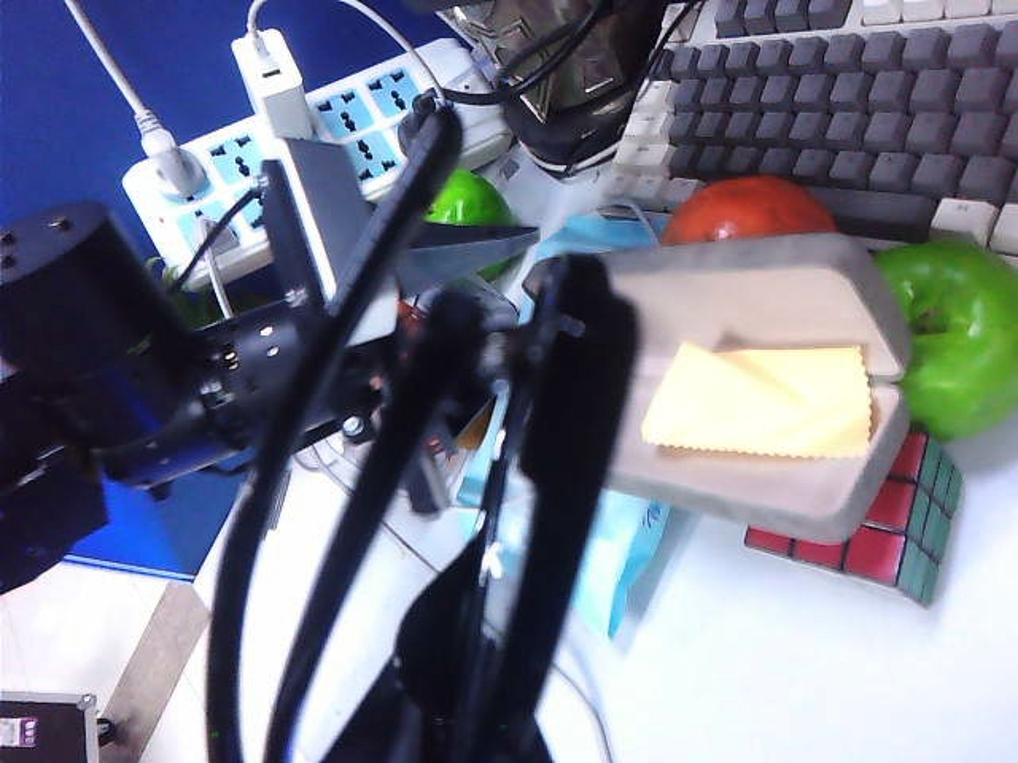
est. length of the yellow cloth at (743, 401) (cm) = 8.2
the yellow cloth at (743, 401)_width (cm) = 4.2
